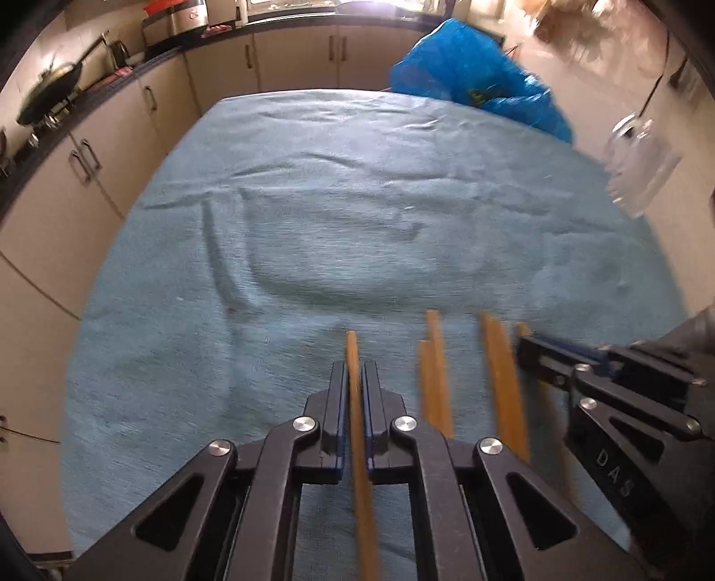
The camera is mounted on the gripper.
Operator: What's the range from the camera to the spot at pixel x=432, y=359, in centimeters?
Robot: about 13.4 centimeters
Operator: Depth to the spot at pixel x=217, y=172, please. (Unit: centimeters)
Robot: about 19.5 centimeters
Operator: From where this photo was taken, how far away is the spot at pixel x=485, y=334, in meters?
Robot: about 0.143 meters
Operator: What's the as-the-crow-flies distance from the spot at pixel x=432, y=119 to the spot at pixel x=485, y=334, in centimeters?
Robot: about 25.4 centimeters
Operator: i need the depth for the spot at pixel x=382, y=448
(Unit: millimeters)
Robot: about 72 millimeters
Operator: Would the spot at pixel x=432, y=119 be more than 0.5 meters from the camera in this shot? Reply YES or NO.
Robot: NO
